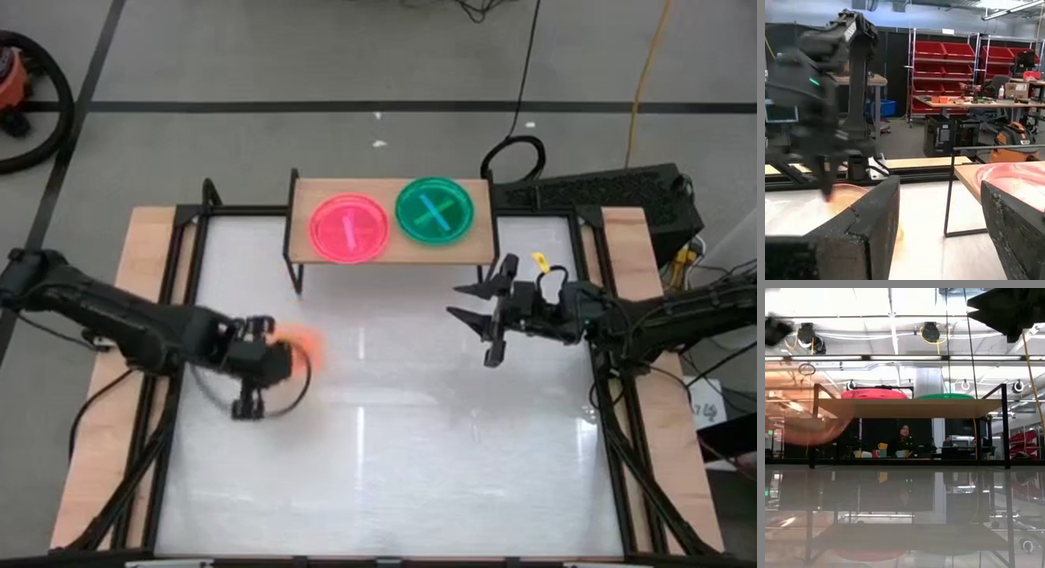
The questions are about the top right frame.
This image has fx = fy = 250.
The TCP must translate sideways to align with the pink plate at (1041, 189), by 17.4 cm right.
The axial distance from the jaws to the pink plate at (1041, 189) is 21.6 cm.
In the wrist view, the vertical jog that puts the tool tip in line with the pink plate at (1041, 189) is 13.4 cm down.
